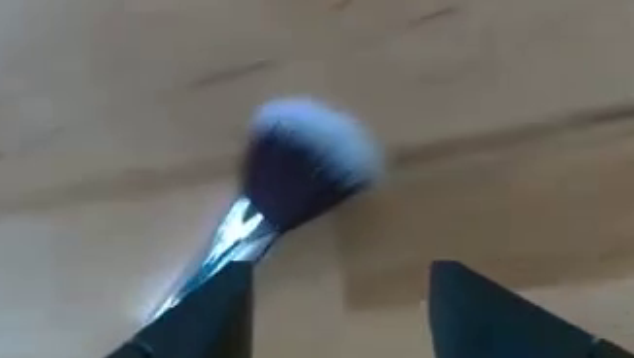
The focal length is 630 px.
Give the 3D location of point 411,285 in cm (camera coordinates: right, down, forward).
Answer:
(2.2, 2.5, 14.8)

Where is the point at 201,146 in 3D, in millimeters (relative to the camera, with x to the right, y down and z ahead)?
(-25, -7, 135)

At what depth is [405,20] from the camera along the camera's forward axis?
0.12m

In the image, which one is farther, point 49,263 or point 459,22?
point 49,263

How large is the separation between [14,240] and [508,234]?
0.11m

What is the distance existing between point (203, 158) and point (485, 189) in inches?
2.44

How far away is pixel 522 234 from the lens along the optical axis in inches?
5.65

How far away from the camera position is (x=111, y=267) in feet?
0.48

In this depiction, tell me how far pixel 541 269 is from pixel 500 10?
6.0 centimetres

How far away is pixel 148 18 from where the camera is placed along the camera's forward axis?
124mm

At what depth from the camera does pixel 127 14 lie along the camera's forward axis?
12.4cm

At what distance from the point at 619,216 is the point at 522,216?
0.070 ft

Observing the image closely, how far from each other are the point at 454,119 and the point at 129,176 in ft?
0.23

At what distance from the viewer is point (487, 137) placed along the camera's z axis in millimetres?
134

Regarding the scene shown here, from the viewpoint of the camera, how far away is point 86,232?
0.468 feet

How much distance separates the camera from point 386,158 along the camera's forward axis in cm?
13.6

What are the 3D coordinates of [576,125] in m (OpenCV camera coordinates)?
(0.054, -0.011, 0.134)

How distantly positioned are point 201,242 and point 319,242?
0.089 feet

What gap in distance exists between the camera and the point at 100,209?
14.0 centimetres
